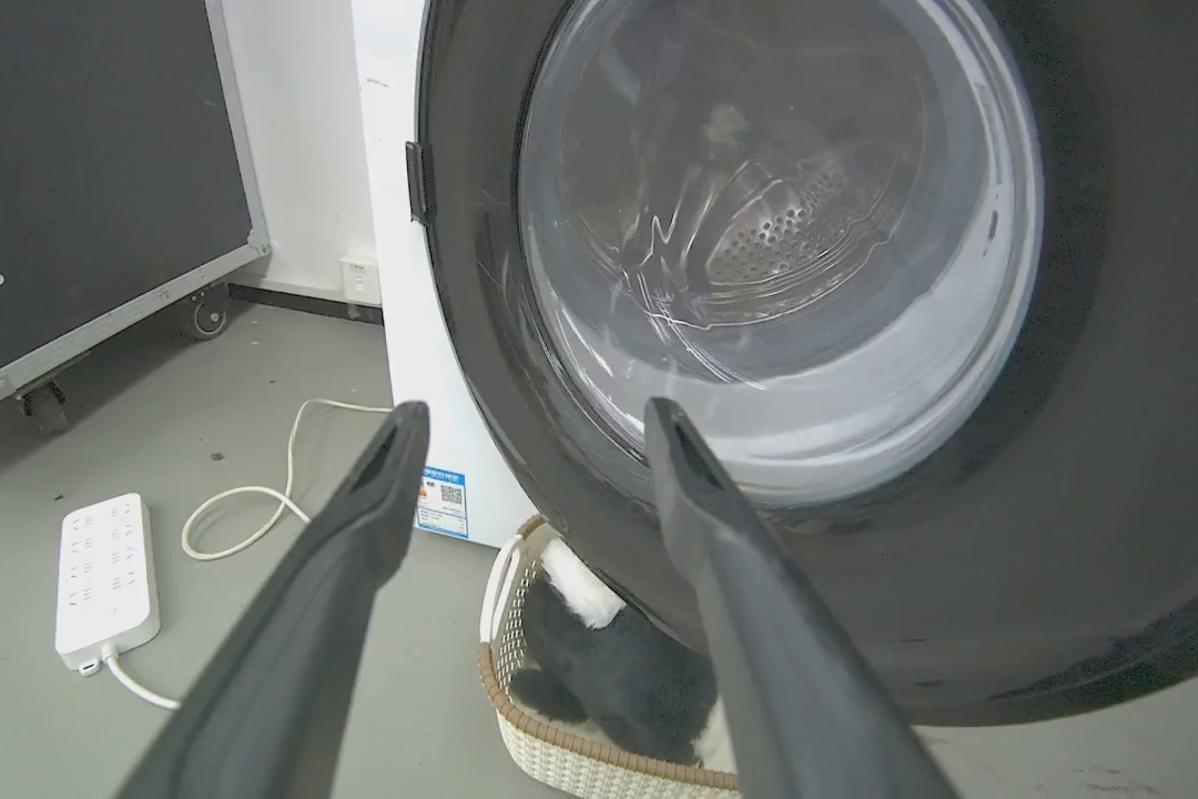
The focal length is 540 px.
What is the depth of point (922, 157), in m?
0.370
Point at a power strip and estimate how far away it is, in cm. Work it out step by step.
Pixel: (108, 612)
Edges: (57, 589), (153, 579)
Size in pixels = sqrt((153 - 57)^2 + (589 - 579)^2) = 97 px
Physical size: about 10.9 cm
Distance = focal length * physical size / size in pixels = 540 * 10.9 / 97 = 60.7 cm
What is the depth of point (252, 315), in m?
1.258
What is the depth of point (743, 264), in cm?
45.1
